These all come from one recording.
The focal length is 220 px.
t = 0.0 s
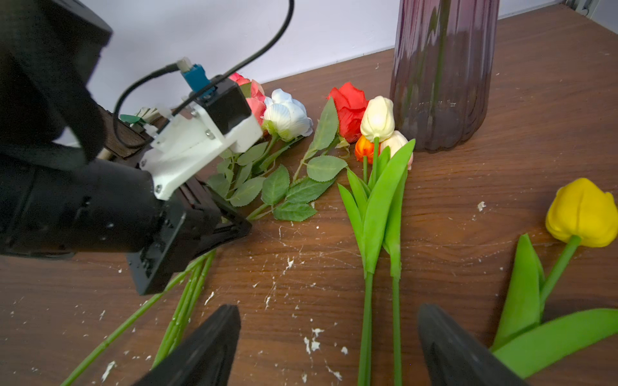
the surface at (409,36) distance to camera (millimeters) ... 191
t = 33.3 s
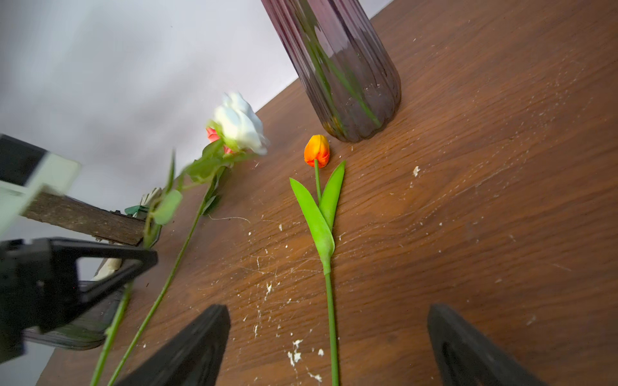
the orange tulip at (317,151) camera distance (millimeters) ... 274
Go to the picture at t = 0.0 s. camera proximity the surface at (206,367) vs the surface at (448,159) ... surface at (206,367)
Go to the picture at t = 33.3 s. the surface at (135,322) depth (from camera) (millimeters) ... 373
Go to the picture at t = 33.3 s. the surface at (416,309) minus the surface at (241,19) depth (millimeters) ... -276
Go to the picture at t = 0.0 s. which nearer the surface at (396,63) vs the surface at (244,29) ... surface at (396,63)
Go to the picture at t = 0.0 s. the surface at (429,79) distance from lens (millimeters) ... 202
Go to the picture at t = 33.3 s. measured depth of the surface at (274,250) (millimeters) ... 262
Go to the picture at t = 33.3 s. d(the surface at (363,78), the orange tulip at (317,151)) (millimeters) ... 93
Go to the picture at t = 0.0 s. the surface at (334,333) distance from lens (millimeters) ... 175
